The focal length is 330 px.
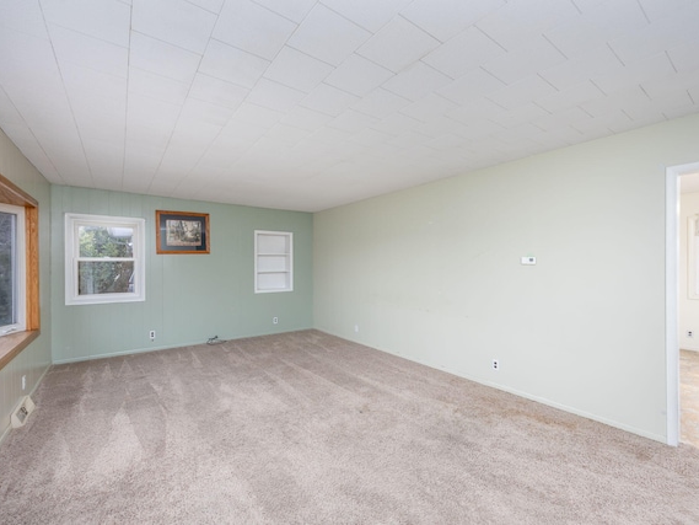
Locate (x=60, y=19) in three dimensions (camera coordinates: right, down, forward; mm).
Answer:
(-1256, -1057, 1380)

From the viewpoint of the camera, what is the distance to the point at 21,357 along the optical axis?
9.80ft

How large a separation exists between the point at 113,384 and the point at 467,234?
4473 millimetres

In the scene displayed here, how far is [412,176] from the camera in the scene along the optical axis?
410 centimetres

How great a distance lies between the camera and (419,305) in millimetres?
4593

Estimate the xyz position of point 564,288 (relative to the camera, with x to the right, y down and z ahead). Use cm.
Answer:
(203, 24, 314)

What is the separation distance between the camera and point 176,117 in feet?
7.82

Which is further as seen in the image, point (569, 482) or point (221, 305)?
point (221, 305)

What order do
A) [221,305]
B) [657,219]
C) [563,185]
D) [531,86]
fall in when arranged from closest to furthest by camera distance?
[531,86]
[657,219]
[563,185]
[221,305]

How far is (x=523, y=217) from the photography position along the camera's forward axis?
136 inches

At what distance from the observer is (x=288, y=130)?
8.71 ft

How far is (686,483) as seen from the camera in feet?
6.92

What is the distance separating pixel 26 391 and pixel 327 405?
295 centimetres

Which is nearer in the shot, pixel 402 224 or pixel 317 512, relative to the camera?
pixel 317 512

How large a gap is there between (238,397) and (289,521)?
182cm

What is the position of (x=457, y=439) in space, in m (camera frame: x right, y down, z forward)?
(0.85, 1.39, 2.58)

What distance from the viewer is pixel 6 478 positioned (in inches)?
79.5

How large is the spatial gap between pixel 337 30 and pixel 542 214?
2.74m

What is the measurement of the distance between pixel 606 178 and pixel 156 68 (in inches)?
137

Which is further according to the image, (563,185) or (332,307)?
(332,307)

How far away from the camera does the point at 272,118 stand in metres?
2.43

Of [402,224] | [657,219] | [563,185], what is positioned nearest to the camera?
[657,219]

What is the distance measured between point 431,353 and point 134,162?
423cm
